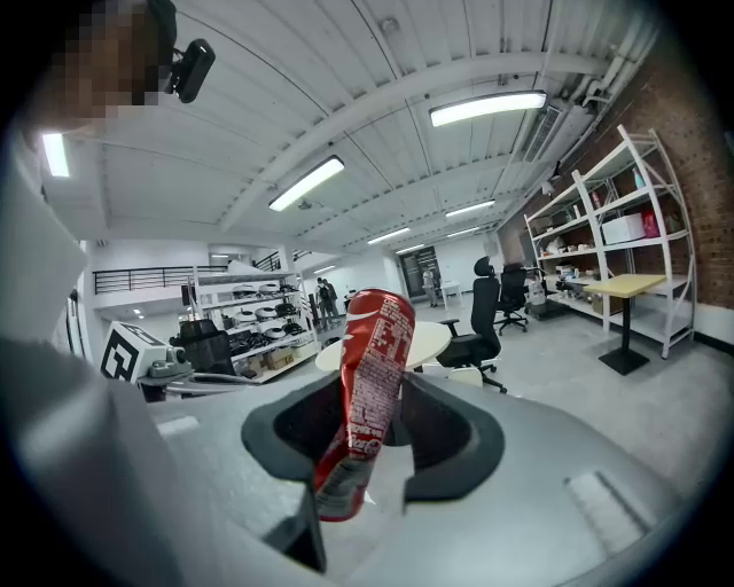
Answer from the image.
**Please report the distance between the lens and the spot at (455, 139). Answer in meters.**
1.671 m

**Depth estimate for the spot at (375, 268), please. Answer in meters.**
4.938 m

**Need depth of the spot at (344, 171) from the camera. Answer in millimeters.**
2024 mm

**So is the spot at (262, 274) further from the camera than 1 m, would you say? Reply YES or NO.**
YES

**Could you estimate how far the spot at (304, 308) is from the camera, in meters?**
3.123 m

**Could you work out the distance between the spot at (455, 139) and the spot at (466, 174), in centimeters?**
74.4 cm

